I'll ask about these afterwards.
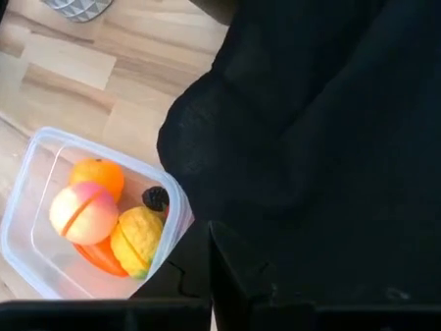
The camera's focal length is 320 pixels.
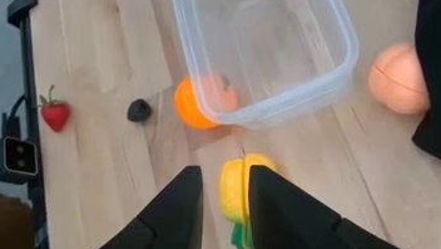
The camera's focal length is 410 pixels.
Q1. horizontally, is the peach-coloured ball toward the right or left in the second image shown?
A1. right

